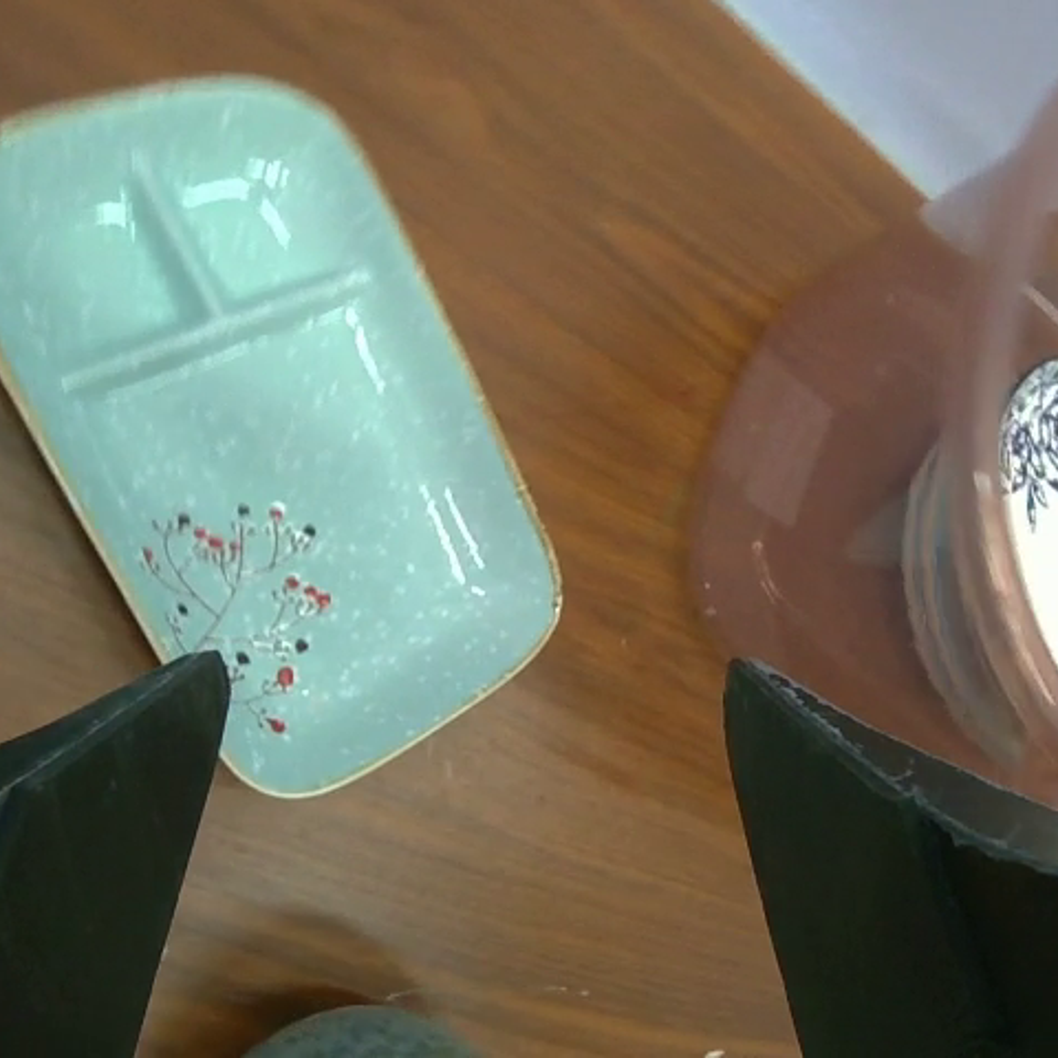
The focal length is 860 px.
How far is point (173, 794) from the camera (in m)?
0.125
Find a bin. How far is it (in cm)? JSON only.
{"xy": [858, 486], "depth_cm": 43.9}
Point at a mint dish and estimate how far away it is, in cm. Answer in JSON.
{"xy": [241, 419], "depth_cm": 28.1}
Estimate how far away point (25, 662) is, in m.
0.249
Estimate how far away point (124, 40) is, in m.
0.286
